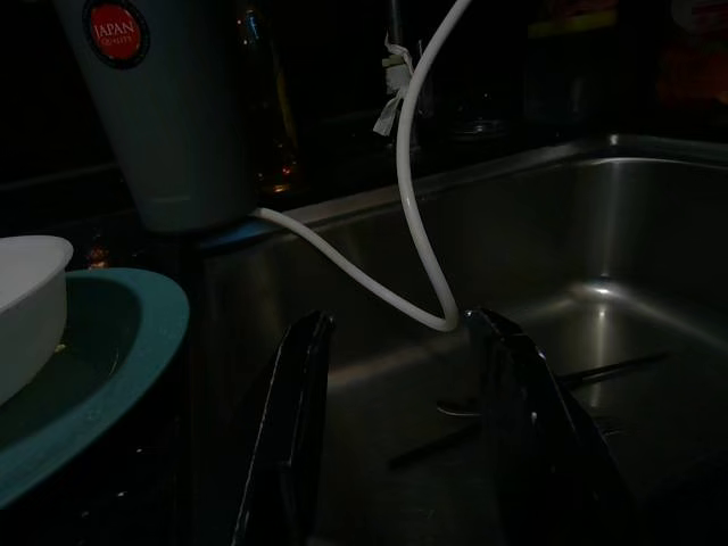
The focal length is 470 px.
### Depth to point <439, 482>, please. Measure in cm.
Around 40.4 cm

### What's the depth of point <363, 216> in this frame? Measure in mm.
Around 479 mm

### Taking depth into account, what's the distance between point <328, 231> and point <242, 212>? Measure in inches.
Around 3.5 in

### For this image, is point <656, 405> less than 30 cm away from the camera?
No

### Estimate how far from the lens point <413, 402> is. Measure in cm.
Around 48.8 cm

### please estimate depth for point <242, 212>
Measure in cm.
Around 42.2 cm

